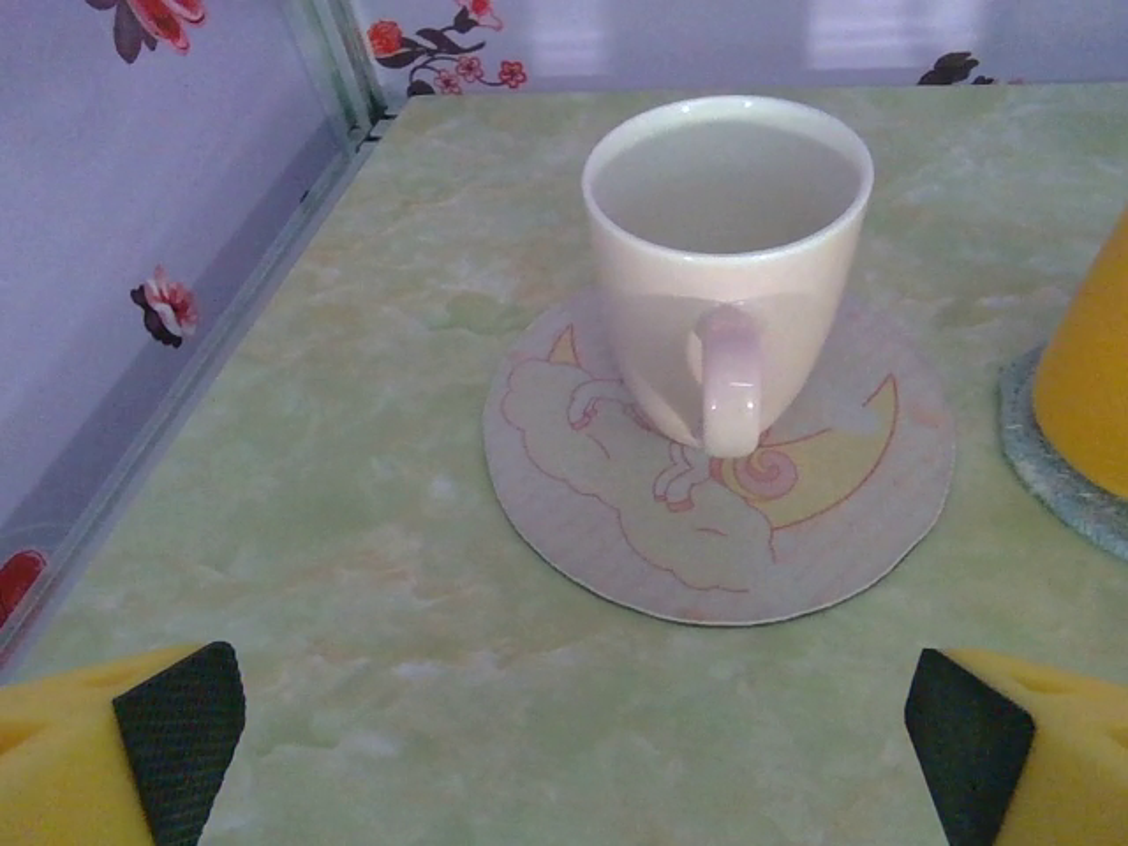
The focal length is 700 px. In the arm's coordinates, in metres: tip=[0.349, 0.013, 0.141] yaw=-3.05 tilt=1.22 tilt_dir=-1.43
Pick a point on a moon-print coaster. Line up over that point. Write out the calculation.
Moon-print coaster: at (682, 536)
Where the gripper would land: (625, 825)
Gap right in the picture ~ 0.023 m
Gap up in the picture ~ 0.087 m
Picture right, in the arm's axes = (cos(yaw), sin(yaw)) = (cos(-3.05), sin(-3.05)) = (-0.996, -0.091)
Picture up, in the arm's axes = (-sin(yaw), cos(yaw)) = (0.091, -0.996)
Move = gap right * picture right + gap up * picture up = 0.023 * (-0.996, -0.091) + 0.087 * (0.091, -0.996) = (-0.015, -0.089) m
New position = tip + move = (0.349, 0.013) + (-0.015, -0.089) = (0.334, -0.076) m
Distance to move = sqrt((-0.015)**2 + (-0.089)**2) = 0.090 m
Lined up before the move (within 0.02 m)? 0.090 >= 0.02, so no
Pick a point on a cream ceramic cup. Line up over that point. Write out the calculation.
Cream ceramic cup: at (727, 201)
Where the gripper would land: (625, 825)
Gap right in the picture ~ 0.045 m
Gap up in the picture ~ 0.171 m
Picture right, in the arm's axes = (cos(yaw), sin(yaw)) = (cos(-3.05), sin(-3.05)) = (-0.996, -0.091)
Picture up, in the arm's axes = (-sin(yaw), cos(yaw)) = (0.091, -0.996)
Move = gap right * picture right + gap up * picture up = 0.045 * (-0.996, -0.091) + 0.171 * (0.091, -0.996) = (-0.029, -0.174) m
New position = tip + move = (0.349, 0.013) + (-0.029, -0.174) = (0.320, -0.161) m
Distance to move = sqrt((-0.029)**2 + (-0.174)**2) = 0.176 m
Lined up before the move (within 0.02 m)? 0.176 >= 0.02, so no
